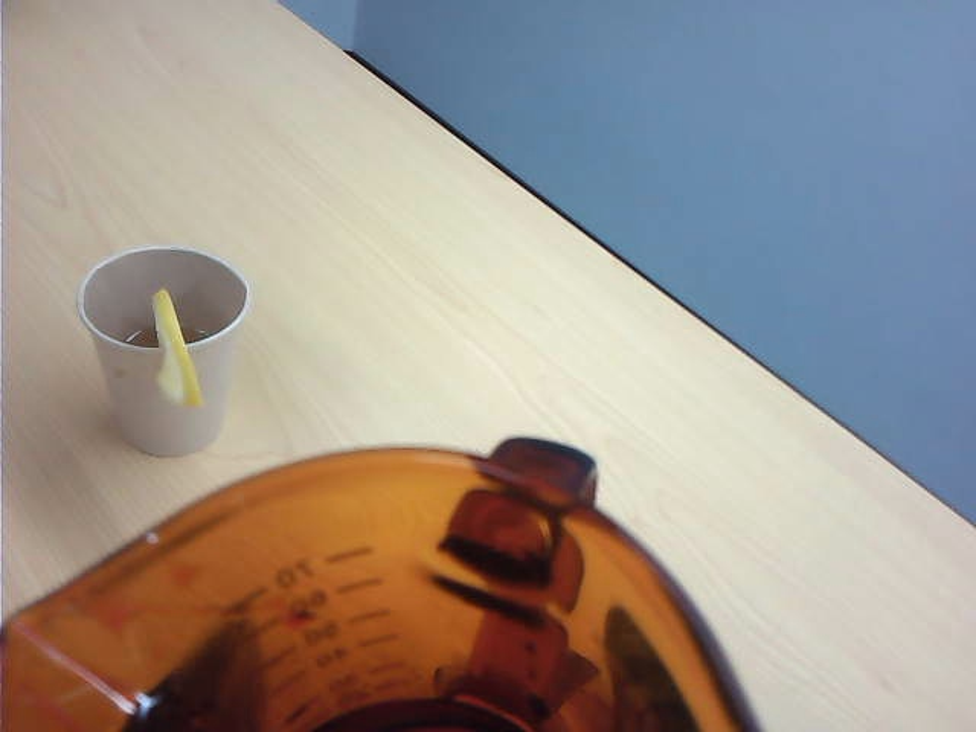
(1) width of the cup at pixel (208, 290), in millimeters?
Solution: About 65 mm
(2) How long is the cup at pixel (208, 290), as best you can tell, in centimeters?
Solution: About 10.7 cm
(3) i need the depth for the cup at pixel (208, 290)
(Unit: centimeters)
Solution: About 36.9 cm
